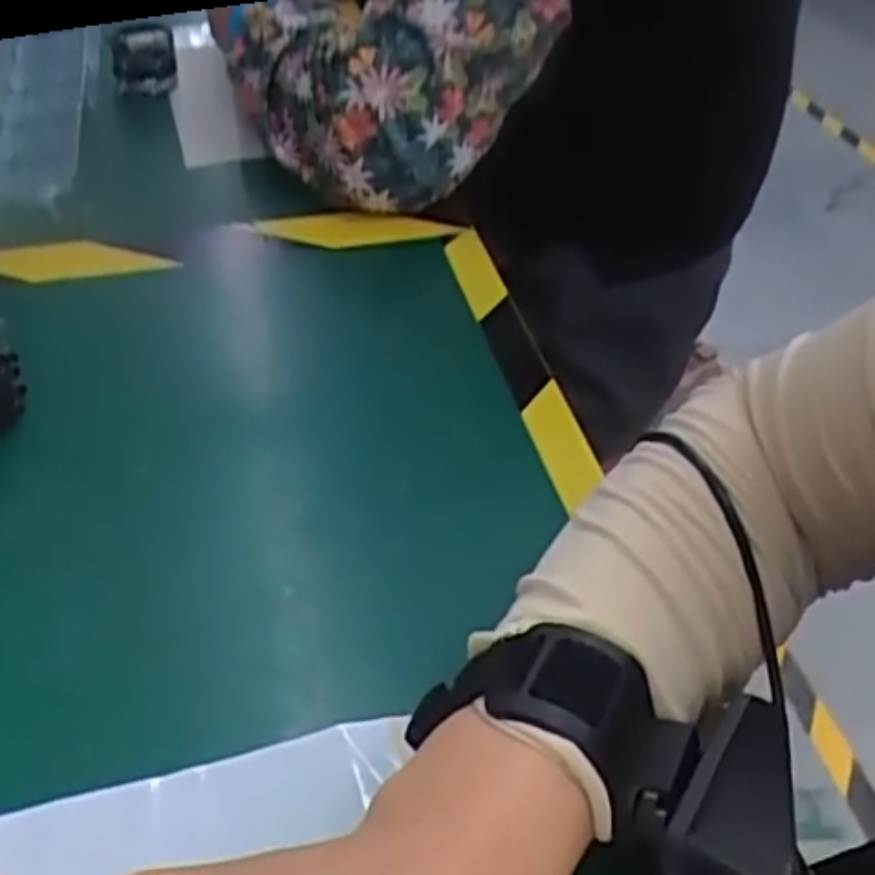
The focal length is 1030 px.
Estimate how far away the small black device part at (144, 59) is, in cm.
68.3
